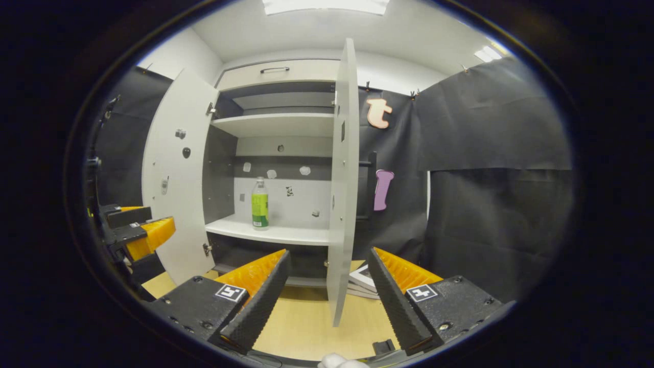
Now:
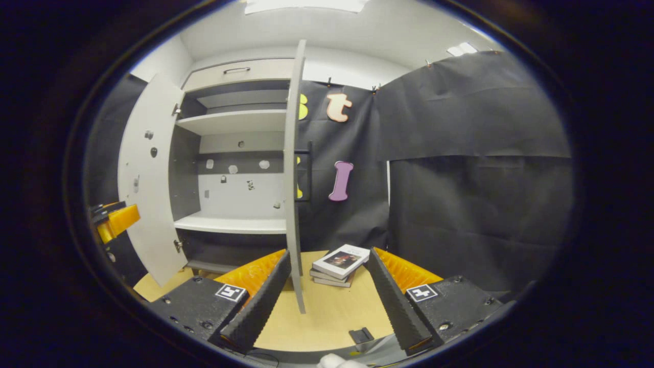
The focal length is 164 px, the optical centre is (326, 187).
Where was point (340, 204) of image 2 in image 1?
[378, 214]
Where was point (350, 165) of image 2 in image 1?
[391, 174]
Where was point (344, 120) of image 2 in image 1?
[384, 127]
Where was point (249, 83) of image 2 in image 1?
[289, 84]
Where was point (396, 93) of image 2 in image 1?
[436, 100]
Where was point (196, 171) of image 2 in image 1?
[232, 174]
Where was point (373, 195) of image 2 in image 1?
[412, 206]
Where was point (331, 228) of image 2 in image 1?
[367, 239]
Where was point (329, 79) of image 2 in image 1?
[367, 84]
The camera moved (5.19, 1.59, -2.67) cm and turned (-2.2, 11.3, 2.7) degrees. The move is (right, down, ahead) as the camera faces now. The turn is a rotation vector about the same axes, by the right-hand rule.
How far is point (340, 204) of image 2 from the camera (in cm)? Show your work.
In image 1: (378, 214)
Lens distortion: small
With the camera's turn undone = (378, 214) rotated by (2.2, -11.3, -2.7) degrees = (345, 205)
Parallax in x = 345 - 340 = 5 px, too small to triangulate
Estimated depth ≈ 110.3 cm
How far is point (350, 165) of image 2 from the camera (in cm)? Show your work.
In image 1: (391, 174)
Lens distortion: small
With the camera's turn undone = (391, 174) rotated by (2.2, -11.3, -2.7) degrees = (355, 166)
Parallax in x = 355 - 350 = 5 px, too small to triangulate
Estimated depth ≈ 109.4 cm
